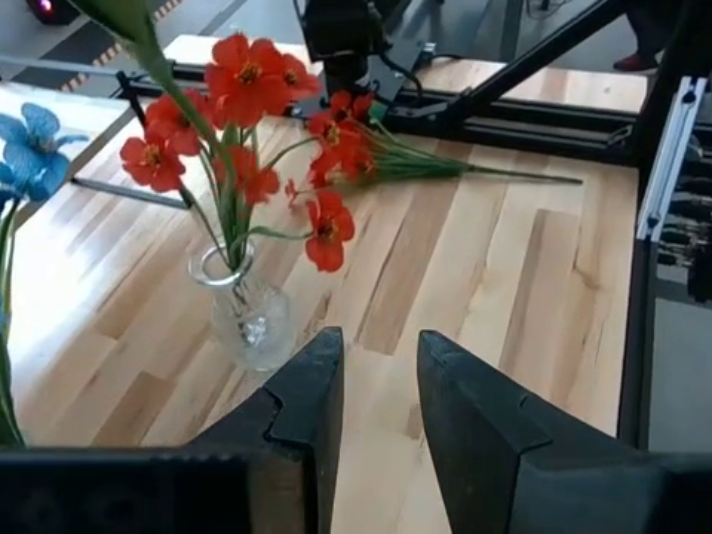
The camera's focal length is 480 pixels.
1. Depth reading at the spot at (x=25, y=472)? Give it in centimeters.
3.5 centimetres
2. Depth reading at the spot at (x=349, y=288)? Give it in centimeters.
48.2 centimetres
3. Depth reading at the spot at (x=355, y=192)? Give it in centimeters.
56.6 centimetres
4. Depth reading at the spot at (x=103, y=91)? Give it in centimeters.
47.3 centimetres
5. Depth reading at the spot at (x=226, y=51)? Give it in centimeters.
21.1 centimetres
